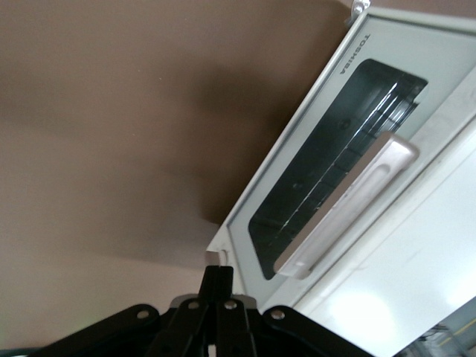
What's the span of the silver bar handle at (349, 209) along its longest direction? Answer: It's about 13.3 cm long.
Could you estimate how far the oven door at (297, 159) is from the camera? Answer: Close to 32.6 cm.
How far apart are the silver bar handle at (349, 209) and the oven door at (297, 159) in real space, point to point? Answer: About 13.2 cm, straight-line.
